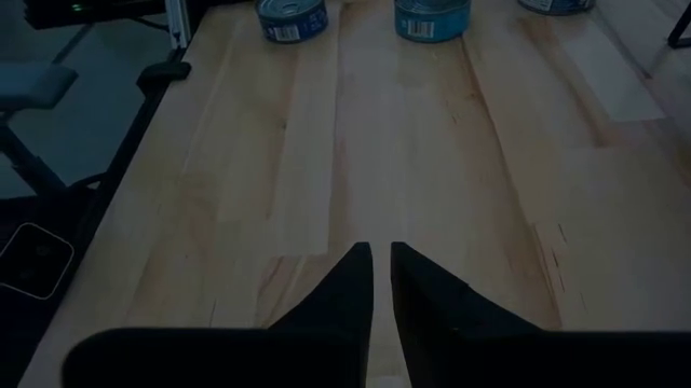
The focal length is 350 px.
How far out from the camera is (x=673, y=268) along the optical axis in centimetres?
21.0

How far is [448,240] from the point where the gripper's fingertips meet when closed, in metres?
0.144

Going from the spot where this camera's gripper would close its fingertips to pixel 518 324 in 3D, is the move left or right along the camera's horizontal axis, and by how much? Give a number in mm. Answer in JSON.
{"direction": "right", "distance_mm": 19}

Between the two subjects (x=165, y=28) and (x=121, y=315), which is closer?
(x=121, y=315)

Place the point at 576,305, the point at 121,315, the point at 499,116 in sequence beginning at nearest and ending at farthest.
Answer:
1. the point at 576,305
2. the point at 121,315
3. the point at 499,116

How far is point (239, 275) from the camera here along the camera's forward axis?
244 millimetres

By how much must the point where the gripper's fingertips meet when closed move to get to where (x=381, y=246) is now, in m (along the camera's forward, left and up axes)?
(0.135, -0.013, -0.017)

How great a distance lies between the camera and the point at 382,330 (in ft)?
0.691

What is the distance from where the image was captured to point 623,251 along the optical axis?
0.723 feet

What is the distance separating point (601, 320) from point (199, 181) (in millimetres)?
306

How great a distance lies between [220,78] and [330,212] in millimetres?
236

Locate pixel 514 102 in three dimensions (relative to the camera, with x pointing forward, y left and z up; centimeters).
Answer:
(31.2, -14.9, 8.3)

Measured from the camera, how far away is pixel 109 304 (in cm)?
24.3

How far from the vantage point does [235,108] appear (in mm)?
360

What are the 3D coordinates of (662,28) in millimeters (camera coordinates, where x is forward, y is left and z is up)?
(349, -315, 168)

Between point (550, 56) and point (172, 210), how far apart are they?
1.252ft

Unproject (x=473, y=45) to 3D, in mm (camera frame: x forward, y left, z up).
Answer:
(373, -134, 161)

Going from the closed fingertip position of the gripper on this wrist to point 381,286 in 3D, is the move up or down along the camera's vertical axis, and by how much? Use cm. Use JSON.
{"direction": "down", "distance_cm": 4.0}

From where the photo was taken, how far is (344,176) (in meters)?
0.286

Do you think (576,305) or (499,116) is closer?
(576,305)

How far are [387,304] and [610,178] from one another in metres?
0.189

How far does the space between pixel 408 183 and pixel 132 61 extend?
0.406m

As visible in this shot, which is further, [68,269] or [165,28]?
[165,28]

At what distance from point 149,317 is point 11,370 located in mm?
88

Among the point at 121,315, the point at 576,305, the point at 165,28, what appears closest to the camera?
the point at 576,305

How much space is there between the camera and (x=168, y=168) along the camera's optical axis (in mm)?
318

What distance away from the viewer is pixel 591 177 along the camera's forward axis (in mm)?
256
